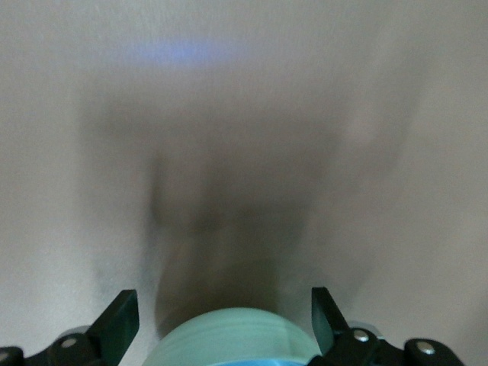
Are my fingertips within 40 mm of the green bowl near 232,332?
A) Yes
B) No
A
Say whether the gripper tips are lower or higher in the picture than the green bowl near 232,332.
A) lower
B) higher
B
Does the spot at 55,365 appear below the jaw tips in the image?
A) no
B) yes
B
